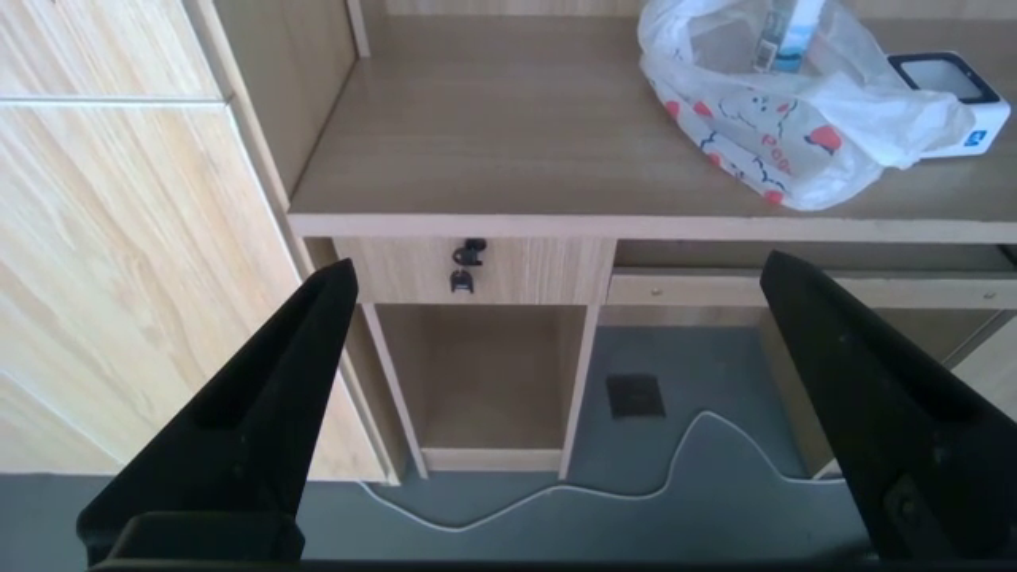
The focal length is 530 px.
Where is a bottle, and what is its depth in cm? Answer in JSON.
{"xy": [788, 32], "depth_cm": 57.2}
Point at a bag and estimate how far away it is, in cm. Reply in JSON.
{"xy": [803, 132], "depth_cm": 47.6}
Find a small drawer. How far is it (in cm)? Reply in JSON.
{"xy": [537, 270], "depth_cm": 57.9}
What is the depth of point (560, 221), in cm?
50.9
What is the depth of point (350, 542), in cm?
97.3
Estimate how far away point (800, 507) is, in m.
1.035
